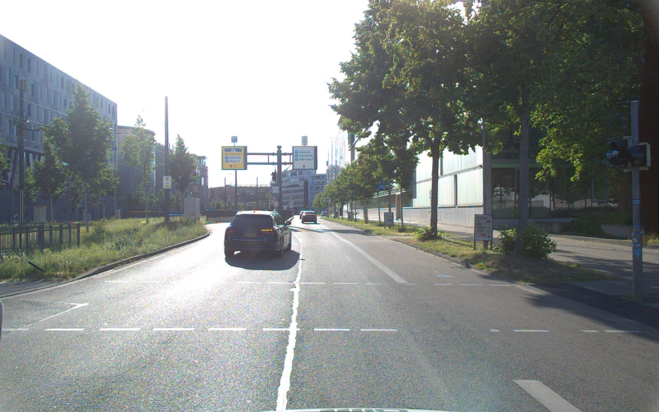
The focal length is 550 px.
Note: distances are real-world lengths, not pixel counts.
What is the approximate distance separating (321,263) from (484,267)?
186 inches

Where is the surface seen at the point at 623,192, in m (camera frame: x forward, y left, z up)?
(28.41, -14.78, 0.52)

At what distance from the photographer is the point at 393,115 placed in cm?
2179

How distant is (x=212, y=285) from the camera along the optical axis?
11.6 metres

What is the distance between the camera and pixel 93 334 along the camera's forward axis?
7.08m

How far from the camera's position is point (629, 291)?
10.8 meters

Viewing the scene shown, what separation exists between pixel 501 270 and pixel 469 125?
12349 mm

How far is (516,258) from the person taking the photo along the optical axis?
14.9 metres

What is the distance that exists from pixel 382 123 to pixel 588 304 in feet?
45.2

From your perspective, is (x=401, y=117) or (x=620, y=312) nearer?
(x=620, y=312)

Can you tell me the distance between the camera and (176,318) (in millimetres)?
8068

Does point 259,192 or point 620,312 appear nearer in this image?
point 620,312

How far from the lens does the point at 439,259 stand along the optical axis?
18257 mm

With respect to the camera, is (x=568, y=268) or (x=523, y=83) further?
(x=523, y=83)

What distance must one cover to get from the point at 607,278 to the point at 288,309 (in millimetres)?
7921

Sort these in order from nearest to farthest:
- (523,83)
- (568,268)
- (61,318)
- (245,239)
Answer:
1. (61,318)
2. (568,268)
3. (523,83)
4. (245,239)

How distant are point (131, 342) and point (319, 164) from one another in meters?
50.0

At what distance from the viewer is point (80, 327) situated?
24.1ft

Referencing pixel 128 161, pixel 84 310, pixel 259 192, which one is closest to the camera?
pixel 84 310

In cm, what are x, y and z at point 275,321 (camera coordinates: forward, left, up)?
(790, 85, -162)

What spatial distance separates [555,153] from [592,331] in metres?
18.8

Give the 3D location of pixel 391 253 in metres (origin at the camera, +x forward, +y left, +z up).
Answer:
(20.44, -2.10, -1.78)

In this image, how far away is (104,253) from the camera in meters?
15.6
